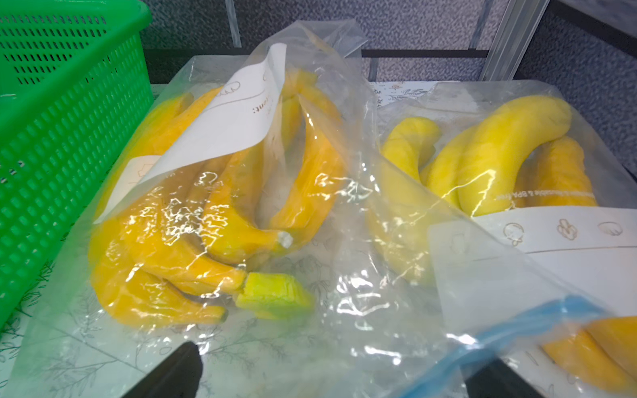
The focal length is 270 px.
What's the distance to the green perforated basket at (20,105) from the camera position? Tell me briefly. The camera is 161 mm from the green perforated basket at (20,105).
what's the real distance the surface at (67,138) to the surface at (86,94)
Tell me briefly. About 37 mm, straight-line.
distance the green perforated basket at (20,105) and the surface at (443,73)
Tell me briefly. Straight line: 500 mm.
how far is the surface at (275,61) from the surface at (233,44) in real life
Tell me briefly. Just about 292 mm.
